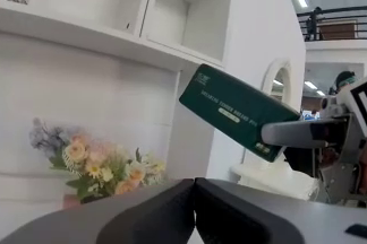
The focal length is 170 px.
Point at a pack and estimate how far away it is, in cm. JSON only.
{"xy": [232, 111], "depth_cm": 22.6}
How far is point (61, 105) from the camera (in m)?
0.456
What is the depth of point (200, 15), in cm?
63.8
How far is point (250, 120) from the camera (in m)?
0.214
